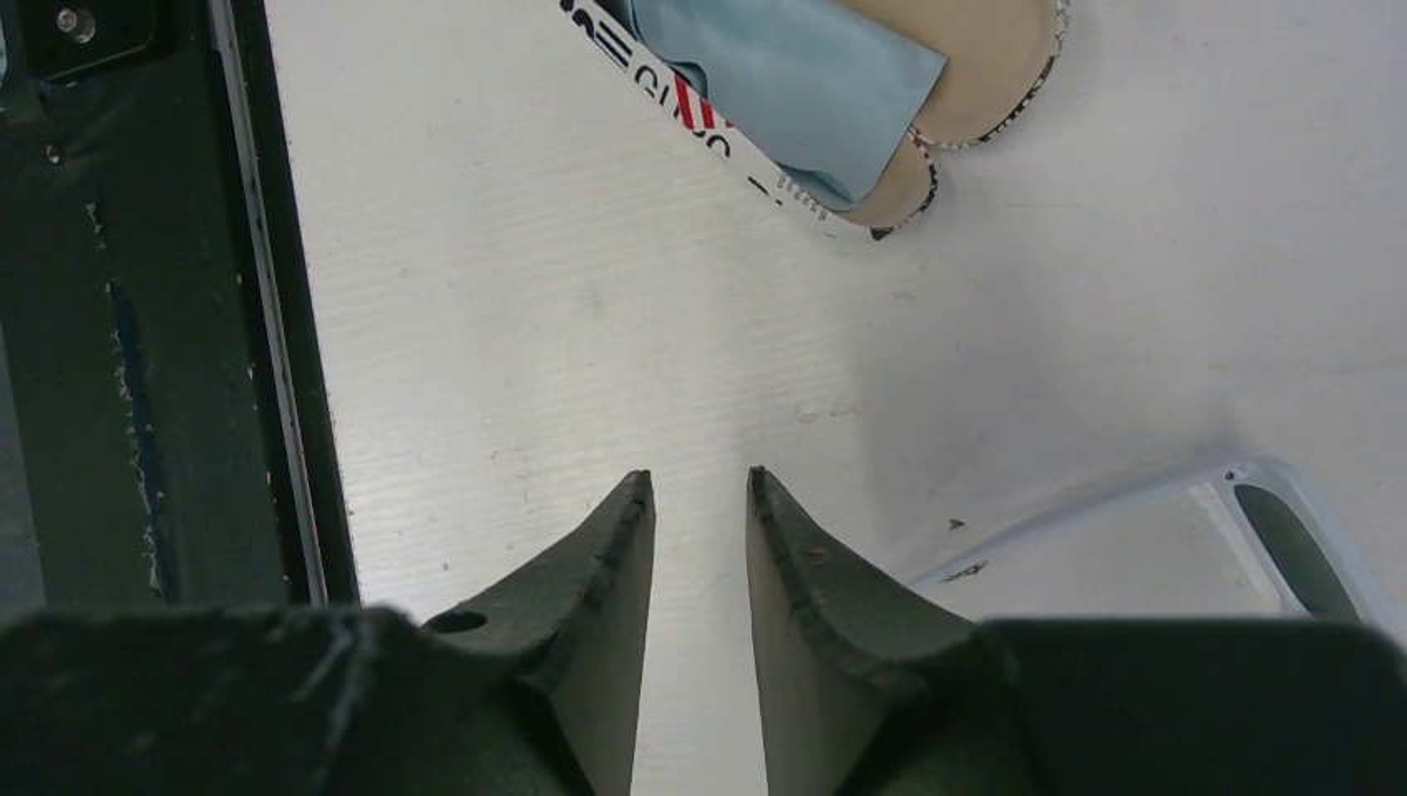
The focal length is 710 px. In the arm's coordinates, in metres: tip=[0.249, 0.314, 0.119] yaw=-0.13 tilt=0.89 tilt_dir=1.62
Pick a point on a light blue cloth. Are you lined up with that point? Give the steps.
Light blue cloth: at (803, 70)
Where the gripper would land if lowered straight down: (759, 462)
Error right in the image ≈ 0.019 m
Error up in the image ≈ 0.126 m
Image right, in the arm's axes = (cos(yaw), sin(yaw)) = (cos(-0.13), sin(-0.13)) = (0.992, -0.130)
Image up, in the arm's axes = (-sin(yaw), cos(yaw)) = (0.130, 0.992)
Move = error right × image right + error up × image up = 0.019 × (0.992, -0.130) + 0.126 × (0.130, 0.992) = (0.035, 0.123) m
Goal = tip + move = (0.249, 0.314) + (0.035, 0.123) = (0.284, 0.437) m
Length of the move = √(0.035² + 0.123²) = 0.128 m
Lined up (within 0.02 m)? 0.128 ≥ 0.02, so no
